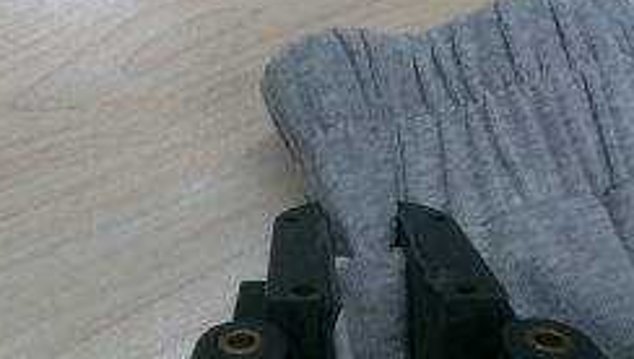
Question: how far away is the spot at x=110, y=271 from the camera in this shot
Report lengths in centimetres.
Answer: About 11.6 cm.

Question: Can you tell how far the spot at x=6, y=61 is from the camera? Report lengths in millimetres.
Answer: About 138 mm.

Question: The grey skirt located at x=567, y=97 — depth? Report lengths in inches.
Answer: About 4.8 in.

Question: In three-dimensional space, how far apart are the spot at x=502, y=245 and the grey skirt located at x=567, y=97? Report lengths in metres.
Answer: About 0.042 m.

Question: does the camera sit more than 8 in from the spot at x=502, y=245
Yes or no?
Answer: No.

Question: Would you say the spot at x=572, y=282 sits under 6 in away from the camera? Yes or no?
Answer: Yes.

